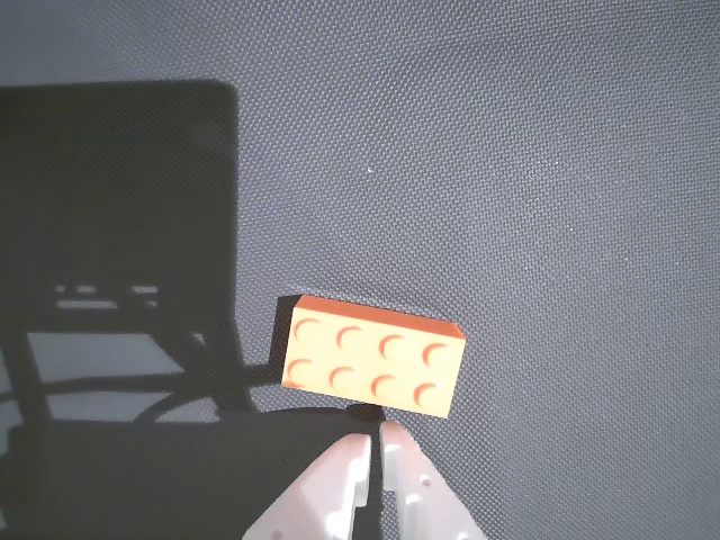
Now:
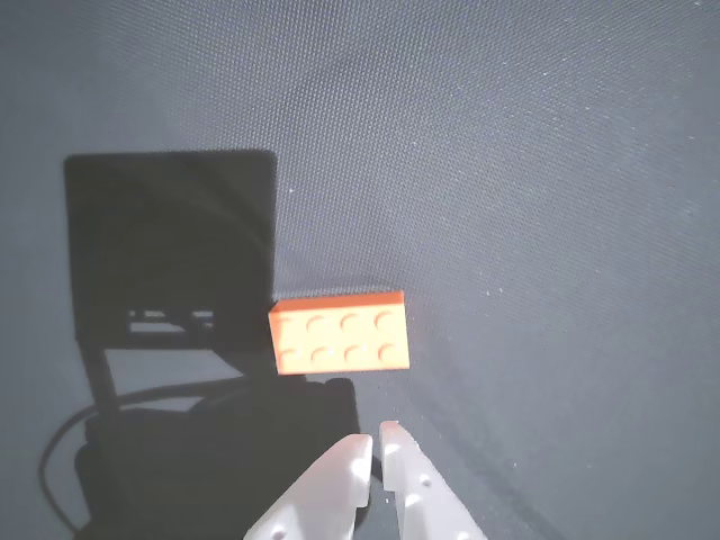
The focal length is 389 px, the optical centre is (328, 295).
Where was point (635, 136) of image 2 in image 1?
out of view
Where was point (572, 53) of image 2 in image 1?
out of view
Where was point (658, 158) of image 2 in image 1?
out of view
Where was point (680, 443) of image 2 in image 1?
out of view
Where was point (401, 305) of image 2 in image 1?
moved
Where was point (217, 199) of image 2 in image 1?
moved
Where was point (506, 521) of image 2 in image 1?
out of view
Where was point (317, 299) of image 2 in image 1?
moved
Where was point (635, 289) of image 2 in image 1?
out of view
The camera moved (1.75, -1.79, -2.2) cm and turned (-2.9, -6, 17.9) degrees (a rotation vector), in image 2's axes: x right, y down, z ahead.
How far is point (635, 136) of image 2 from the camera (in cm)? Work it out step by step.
In image 1: out of view, so can't triangulate
Depth ≈ 8.0 cm
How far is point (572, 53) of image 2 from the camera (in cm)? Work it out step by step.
In image 1: out of view, so can't triangulate
Depth ≈ 7.8 cm
